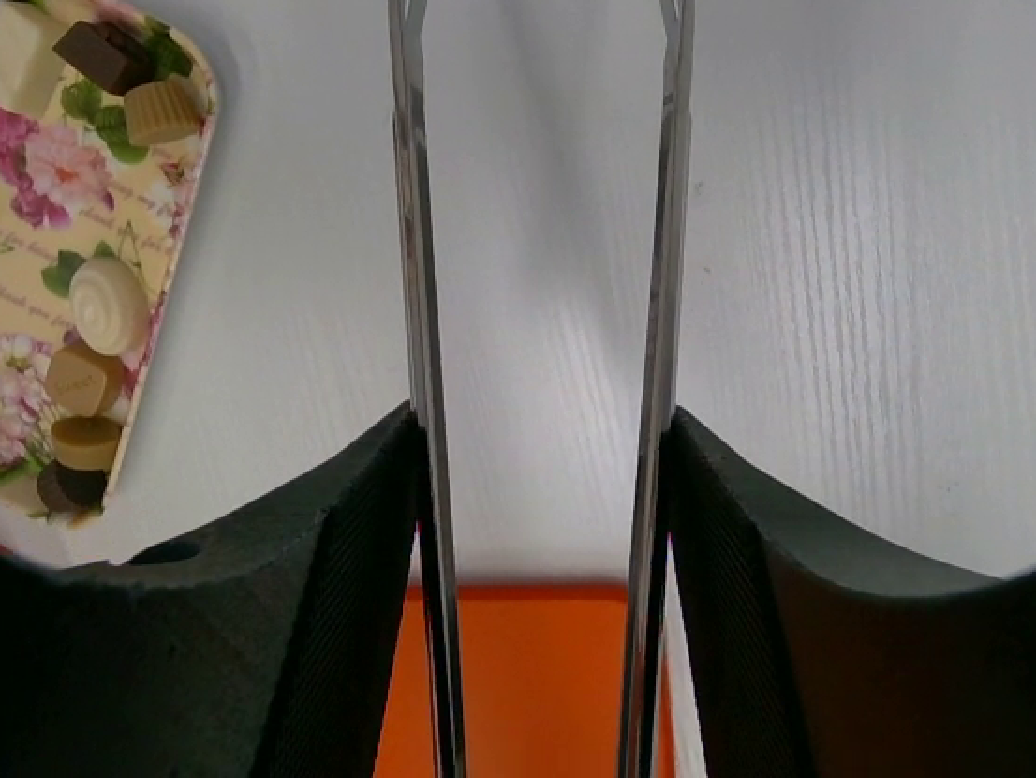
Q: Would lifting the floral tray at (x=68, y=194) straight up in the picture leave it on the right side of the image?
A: no
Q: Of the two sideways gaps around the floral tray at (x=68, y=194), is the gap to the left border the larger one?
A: no
